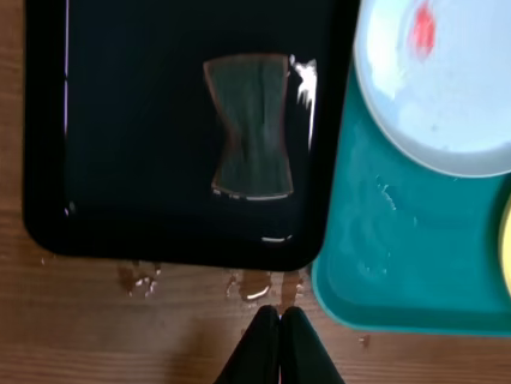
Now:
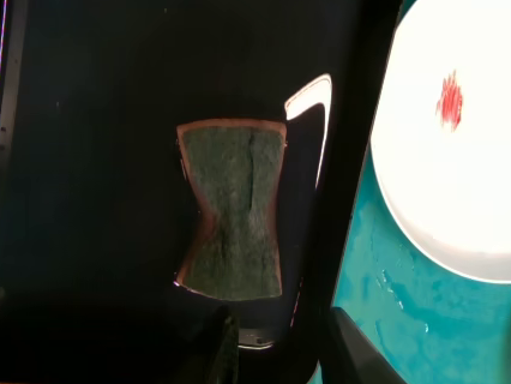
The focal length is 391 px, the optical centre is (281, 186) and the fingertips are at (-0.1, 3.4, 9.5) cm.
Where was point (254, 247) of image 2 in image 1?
[269, 155]
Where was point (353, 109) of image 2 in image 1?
[338, 39]
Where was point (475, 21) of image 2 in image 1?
out of view
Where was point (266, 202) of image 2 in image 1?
[276, 118]
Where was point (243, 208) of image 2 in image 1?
[258, 124]
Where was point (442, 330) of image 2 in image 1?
[429, 223]
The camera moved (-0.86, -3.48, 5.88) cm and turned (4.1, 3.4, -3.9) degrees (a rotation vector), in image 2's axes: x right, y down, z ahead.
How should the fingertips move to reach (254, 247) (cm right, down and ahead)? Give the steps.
In image 1: (269, 155)
Lens distortion: small
With the camera's turn undone = (269, 155) rotated by (-4.1, -3.4, 3.9) degrees = (247, 181)
Parallax in y = 181 - 247 = -66 px
Pixels from centre = 181 - 186 = -5 px
Depth = (focal length * move down - pixels from centre * move ahead) / parallax = (391 * (-3.48) - (-5) * 5.88) / (-66) = (-1360.68 - (-29.4)) / (-66) = -1331.28 / (-66) = 20.2 cm
Right of the camera = (x - centre x) * depth / focal length = (254 - 281) * 20.2 / 391 = -1.4 cm
Down from the camera = (y - centre y) * depth / focal length = (247 - 186) * 20.2 / 391 = 3.2 cm
Offset = (right, down, depth) - fingertips = (-1.4, 3.2, 20.2) - (-0.1, 3.4, 9.5) = (-1.3, -0.2, 10.7) cm
Is that point where the fingertips would close? no
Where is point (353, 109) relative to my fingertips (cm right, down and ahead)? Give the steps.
In image 1: (338, 39)
Lens distortion: small
With the camera's turn undone = (338, 39) rotated by (-4.1, -3.4, 3.9) degrees = (322, 74)
Parallax in y = 74 - 109 = -35 px
Pixels from centre = 74 - 186 = -112 px
Depth = (focal length * move down - pixels from centre * move ahead) / parallax = (391 * (-3.48) - (-112) * 5.88) / (-35) = (-1360.68 - (-658.56)) / (-35) = -702.12 / (-35) = 20.1 cm
Right of the camera = (x - centre x) * depth / focal length = (353 - 281) * 20.1 / 391 = 3.7 cm
Down from the camera = (y - centre y) * depth / focal length = (109 - 186) * 20.1 / 391 = -4.0 cm
Offset = (right, down, depth) - fingertips = (3.7, -4.0, 20.1) - (-0.1, 3.4, 9.5) = (3.8, -7.4, 10.6) cm
Is that point where the fingertips would close? no
